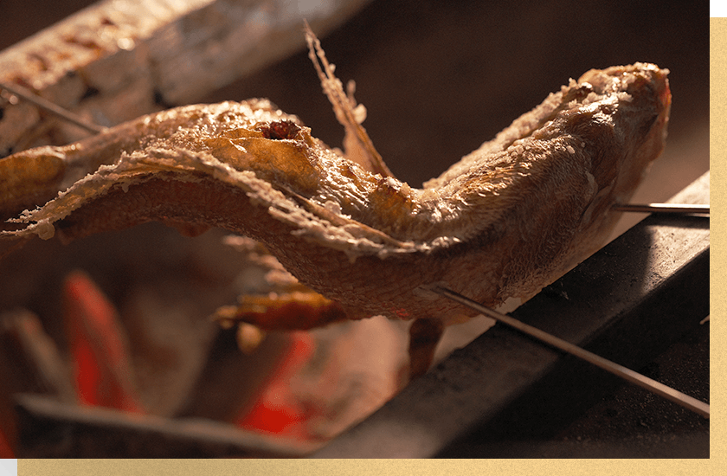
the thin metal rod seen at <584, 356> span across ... 0.3 centimeters
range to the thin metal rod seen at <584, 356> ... 22.5 centimeters
